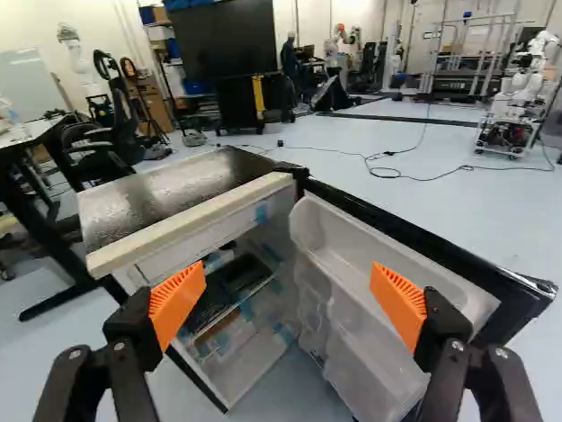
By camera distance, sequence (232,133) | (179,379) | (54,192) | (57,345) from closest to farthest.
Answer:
(179,379), (57,345), (54,192), (232,133)

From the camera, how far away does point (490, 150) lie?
2.463 meters

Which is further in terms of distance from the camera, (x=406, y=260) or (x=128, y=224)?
(x=128, y=224)

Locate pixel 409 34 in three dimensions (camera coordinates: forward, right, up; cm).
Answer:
(598.0, 362.6, 497.1)

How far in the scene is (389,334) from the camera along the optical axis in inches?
16.76

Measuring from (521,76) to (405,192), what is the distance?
169.2cm

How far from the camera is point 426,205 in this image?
5.895 ft

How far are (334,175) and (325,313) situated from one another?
211.5cm

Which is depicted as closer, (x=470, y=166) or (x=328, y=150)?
(x=470, y=166)

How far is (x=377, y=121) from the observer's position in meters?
4.427

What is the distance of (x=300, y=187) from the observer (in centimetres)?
55.2

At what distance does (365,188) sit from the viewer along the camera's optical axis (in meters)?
2.173

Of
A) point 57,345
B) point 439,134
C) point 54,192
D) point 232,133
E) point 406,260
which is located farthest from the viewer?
point 232,133

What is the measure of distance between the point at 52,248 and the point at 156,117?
161.42 inches

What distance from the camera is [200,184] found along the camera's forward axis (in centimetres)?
55.4

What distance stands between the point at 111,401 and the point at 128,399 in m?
1.125

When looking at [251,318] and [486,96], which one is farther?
[486,96]

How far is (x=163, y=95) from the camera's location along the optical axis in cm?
443.2

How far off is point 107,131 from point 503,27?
738.4cm

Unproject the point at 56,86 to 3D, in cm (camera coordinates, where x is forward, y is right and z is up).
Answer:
(309.4, -318.9, 176.1)

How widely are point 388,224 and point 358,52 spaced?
7.556m

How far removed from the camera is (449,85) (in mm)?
5013

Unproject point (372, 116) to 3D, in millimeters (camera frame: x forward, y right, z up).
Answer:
(4755, 2037, 2088)
